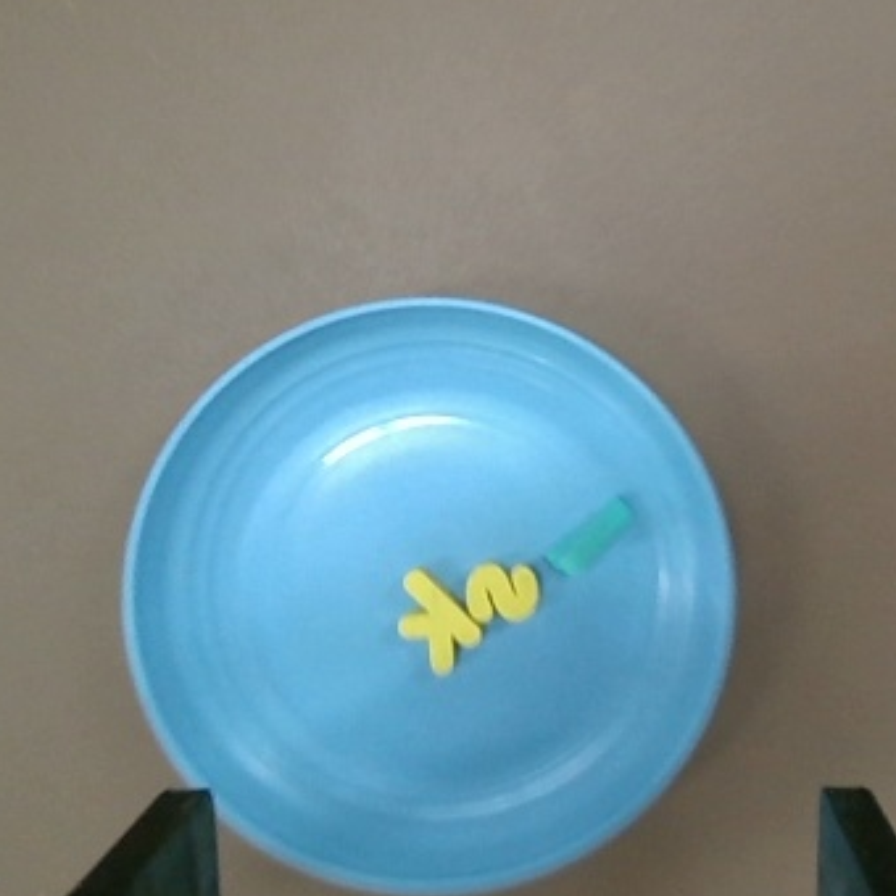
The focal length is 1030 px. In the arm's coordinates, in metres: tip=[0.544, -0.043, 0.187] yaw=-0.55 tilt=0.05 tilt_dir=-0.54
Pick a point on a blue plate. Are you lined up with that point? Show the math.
Blue plate: pixel (262, 652)
Where the gripper would land: (528, 559)
Offset right in the picture ≈ -0.090 m
Offset up in the picture ≈ -0.028 m
Picture right, in the arm's axes = (cos(yaw), sin(yaw)) = (cos(-0.55), sin(-0.55)) = (0.853, -0.523)
Picture up, in the arm's axes = (-sin(yaw), cos(yaw)) = (0.523, 0.853)
Move = offset right × picture right + offset up × picture up = -0.090 × (0.853, -0.523) + (-0.028) × (0.523, 0.853) = (-0.091, 0.023) m
Goal = tip + move = (0.544, -0.043) + (-0.091, 0.023) = (0.453, -0.020) m
Distance to move = √((-0.091)² + 0.023²) = 0.094 m
Lined up (within 0.02 m)? 0.094 ≥ 0.02, so no
